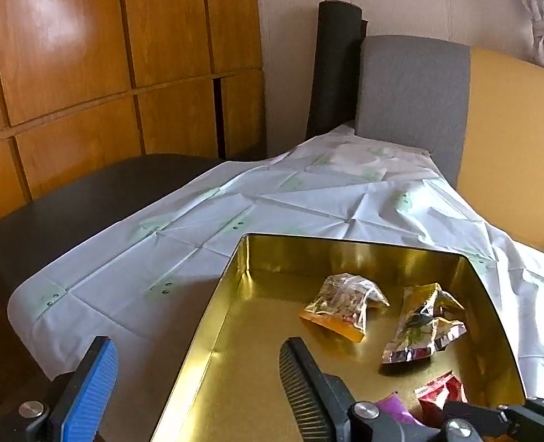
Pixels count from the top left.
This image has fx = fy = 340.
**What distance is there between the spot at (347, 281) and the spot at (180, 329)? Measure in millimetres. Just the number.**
179

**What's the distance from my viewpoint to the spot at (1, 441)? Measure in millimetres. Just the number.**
45

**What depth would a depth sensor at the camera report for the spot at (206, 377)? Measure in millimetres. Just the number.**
272

